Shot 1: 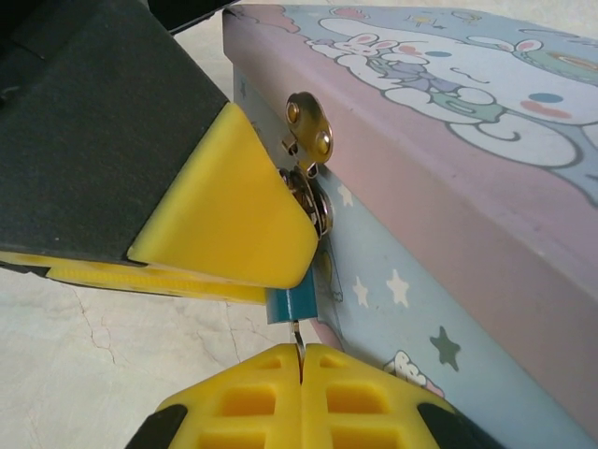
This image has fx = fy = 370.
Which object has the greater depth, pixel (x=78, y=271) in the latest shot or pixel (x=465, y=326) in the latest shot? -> Pixel (x=78, y=271) in the latest shot.
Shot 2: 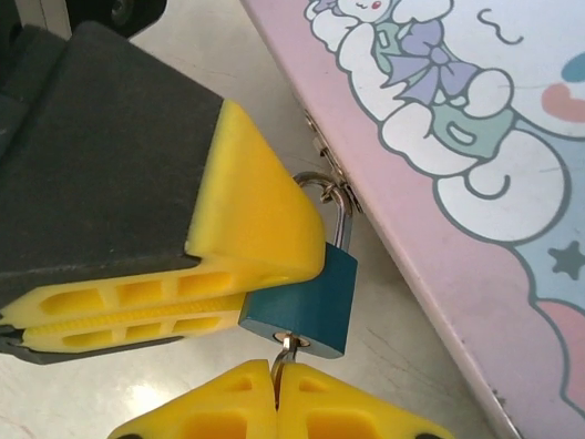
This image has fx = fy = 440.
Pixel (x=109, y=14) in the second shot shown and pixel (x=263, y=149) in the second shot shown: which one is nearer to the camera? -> Pixel (x=263, y=149) in the second shot shown.
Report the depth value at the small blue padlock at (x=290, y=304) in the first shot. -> ~0.088 metres.
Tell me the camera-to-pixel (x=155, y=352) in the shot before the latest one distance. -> ~0.209 metres.
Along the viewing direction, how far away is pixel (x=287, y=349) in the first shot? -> ~0.086 metres.
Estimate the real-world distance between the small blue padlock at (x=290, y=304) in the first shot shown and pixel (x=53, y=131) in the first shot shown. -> ~0.059 metres.
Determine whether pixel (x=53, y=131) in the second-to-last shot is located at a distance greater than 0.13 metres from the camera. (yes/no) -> No.
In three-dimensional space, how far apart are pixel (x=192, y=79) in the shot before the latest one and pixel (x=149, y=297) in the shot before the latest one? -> ~0.192 metres.
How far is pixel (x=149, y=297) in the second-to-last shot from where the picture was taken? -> ~0.232 metres.
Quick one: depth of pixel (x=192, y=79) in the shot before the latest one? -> ~0.070 metres.
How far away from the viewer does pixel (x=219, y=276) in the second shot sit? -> ~0.080 metres.
